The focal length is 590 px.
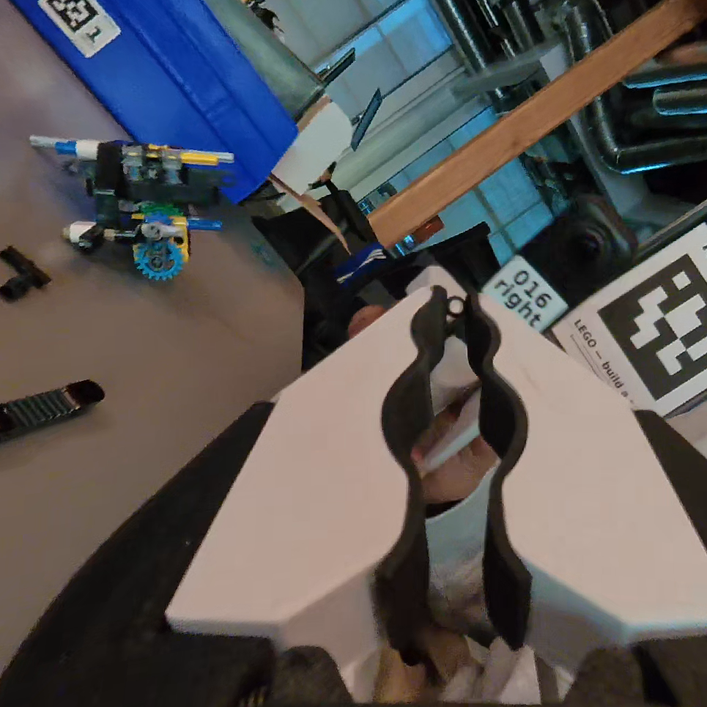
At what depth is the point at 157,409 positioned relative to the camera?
9.68 inches

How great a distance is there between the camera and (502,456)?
0.10m

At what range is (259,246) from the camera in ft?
2.04

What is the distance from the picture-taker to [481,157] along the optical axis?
2.87 m

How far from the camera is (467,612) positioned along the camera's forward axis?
1.293ft

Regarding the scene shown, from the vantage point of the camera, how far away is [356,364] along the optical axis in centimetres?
10.7
